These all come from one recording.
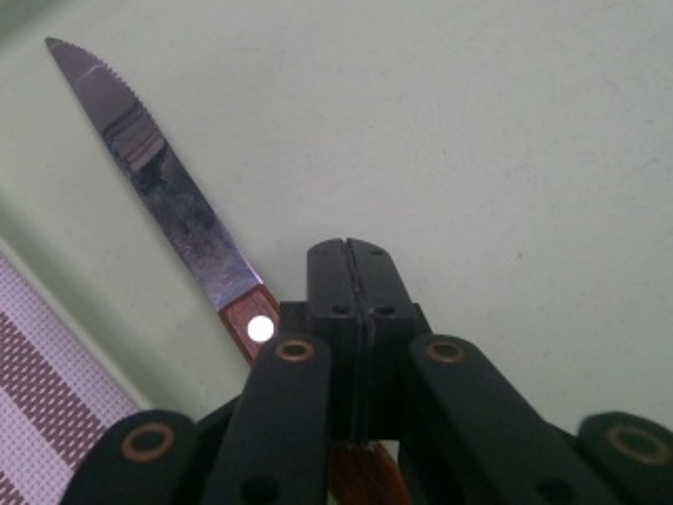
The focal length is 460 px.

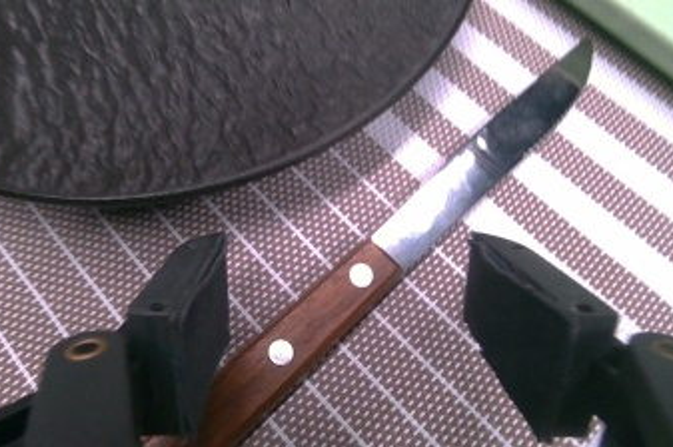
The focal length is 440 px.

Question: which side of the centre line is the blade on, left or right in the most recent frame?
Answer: right

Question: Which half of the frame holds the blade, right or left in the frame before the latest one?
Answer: left

